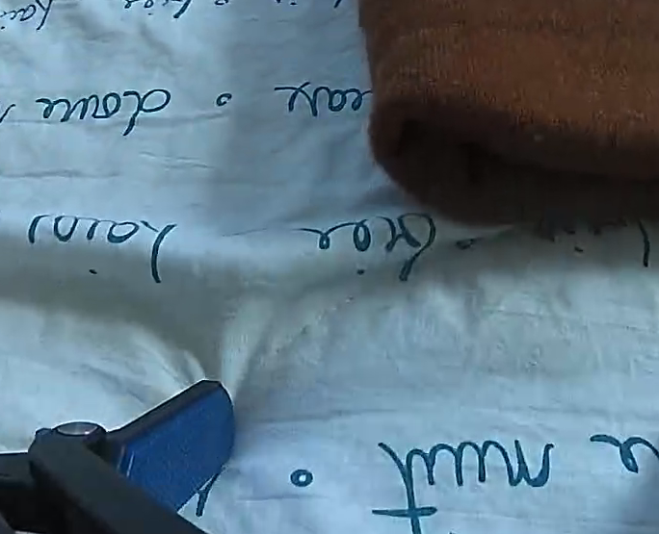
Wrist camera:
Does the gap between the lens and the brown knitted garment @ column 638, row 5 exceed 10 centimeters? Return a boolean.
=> true
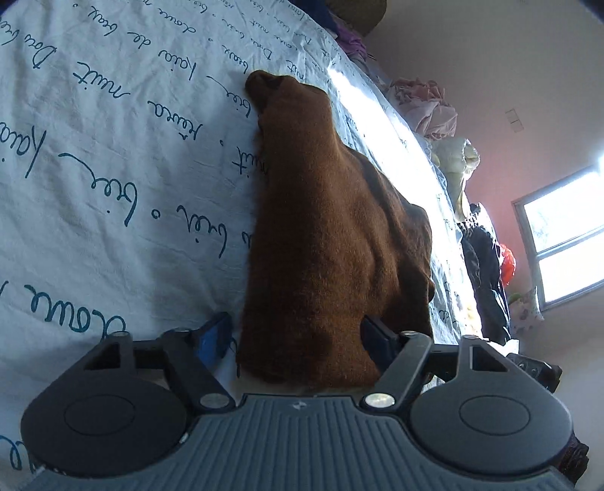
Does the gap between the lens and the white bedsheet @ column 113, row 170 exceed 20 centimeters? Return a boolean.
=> false
